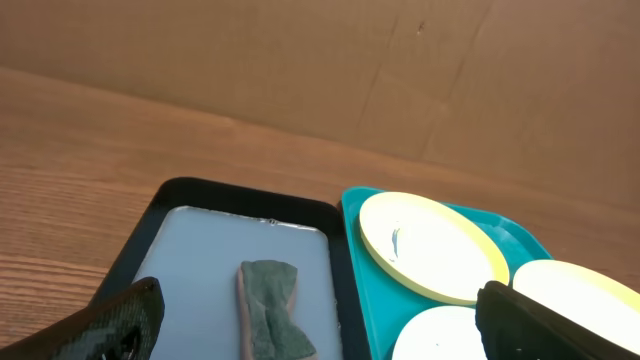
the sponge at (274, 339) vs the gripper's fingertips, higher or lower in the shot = lower
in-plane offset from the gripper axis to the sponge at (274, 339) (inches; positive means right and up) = (-1, -5)
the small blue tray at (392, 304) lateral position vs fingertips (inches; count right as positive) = +3
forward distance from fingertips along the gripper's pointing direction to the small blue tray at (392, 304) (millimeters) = 163
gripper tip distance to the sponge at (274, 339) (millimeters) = 158
